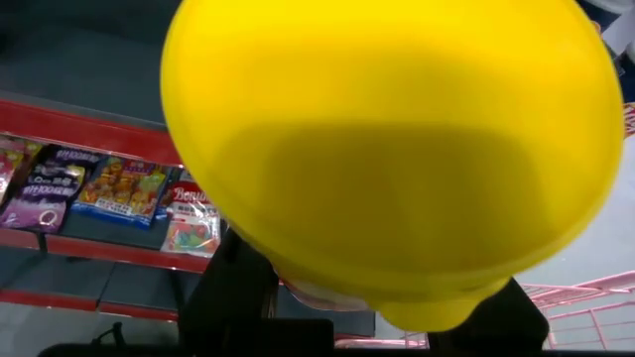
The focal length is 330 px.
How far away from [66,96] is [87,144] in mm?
58

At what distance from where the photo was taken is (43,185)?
2.337 ft

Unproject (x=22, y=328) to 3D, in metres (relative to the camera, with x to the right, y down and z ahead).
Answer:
(-0.888, 0.453, 0.993)

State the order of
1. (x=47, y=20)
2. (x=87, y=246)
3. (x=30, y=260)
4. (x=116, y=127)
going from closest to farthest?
(x=116, y=127)
(x=47, y=20)
(x=87, y=246)
(x=30, y=260)

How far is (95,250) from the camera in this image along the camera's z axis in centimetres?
69.7

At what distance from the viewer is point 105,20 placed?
1.501 feet

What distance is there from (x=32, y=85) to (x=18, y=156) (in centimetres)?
48.2

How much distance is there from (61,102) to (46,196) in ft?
1.53

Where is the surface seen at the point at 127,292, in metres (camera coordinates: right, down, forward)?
(-0.580, 0.348, 1.005)

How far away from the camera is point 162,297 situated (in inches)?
39.88

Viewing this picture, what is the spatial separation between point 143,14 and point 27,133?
9.37 inches

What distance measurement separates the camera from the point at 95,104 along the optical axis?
0.37 m

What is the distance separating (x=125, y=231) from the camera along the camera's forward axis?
0.71 metres

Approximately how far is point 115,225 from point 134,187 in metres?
0.09

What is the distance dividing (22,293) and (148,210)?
23.34 inches

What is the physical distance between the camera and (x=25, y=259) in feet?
3.20

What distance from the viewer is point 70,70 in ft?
1.29

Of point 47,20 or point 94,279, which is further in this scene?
point 94,279

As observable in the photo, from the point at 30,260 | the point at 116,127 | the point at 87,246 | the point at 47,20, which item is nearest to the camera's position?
the point at 116,127

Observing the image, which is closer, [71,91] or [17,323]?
[71,91]

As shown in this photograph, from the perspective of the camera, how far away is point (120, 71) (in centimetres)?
40.8

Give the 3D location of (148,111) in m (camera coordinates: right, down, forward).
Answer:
(-0.196, -0.080, 0.381)
